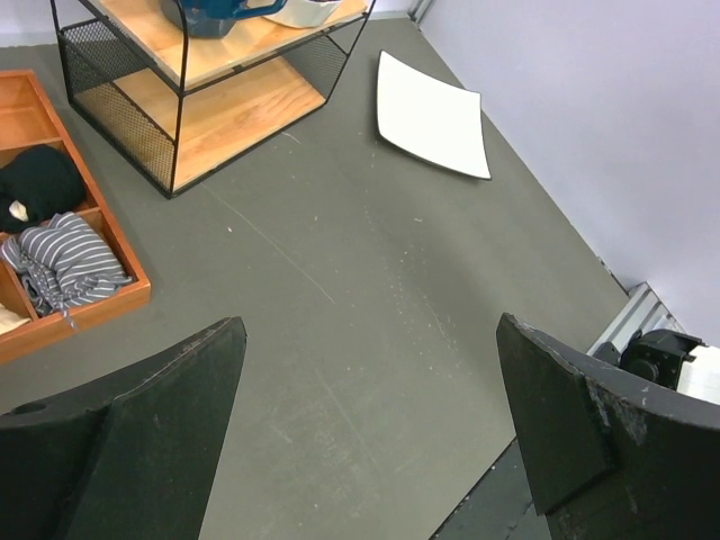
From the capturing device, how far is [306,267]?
1.749 ft

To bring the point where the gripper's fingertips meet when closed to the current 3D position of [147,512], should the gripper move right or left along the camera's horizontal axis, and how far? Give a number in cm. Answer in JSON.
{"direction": "left", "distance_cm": 4.5}

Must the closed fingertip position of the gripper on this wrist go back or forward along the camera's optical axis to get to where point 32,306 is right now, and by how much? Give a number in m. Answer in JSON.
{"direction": "forward", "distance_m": 0.203}

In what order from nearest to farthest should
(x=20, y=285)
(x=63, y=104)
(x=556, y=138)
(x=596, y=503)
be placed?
(x=596, y=503)
(x=20, y=285)
(x=63, y=104)
(x=556, y=138)

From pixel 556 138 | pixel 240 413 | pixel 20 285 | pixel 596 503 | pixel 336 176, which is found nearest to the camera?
pixel 596 503

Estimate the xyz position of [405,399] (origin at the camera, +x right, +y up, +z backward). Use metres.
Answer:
(0.046, -0.151, -0.514)

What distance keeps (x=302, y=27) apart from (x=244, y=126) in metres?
0.159

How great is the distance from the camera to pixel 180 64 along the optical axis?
1.218ft

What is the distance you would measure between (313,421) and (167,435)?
381 millimetres

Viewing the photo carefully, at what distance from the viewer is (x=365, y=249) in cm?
58.4

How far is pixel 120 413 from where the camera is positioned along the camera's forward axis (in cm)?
7.7

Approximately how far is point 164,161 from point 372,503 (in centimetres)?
40.9

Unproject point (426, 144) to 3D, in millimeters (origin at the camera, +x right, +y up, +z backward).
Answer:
(100, 206, -715)

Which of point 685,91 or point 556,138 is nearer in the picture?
point 685,91

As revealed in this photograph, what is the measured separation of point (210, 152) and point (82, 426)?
512 millimetres

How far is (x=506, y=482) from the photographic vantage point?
0.519 meters

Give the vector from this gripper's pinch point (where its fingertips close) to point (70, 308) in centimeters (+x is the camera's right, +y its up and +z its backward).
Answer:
(-24.7, -1.3, -21.3)

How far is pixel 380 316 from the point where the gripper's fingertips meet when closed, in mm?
402

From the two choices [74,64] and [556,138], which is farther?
[556,138]

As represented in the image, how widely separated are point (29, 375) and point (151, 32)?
311 mm

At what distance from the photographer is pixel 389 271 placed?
1.922 ft

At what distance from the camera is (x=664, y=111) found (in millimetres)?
707

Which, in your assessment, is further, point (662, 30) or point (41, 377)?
point (662, 30)

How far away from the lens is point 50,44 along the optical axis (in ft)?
1.708

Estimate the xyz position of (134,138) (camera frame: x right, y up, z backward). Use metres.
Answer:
(-0.262, 0.149, -0.493)

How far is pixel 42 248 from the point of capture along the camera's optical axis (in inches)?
14.30

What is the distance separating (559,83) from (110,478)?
91.2 cm
